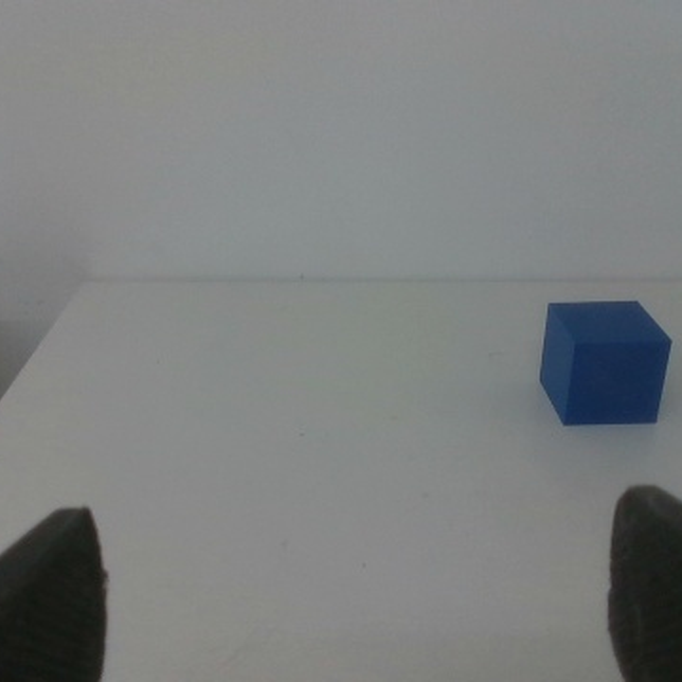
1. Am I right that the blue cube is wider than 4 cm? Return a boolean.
true
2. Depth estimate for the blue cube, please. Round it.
Around 44 cm.
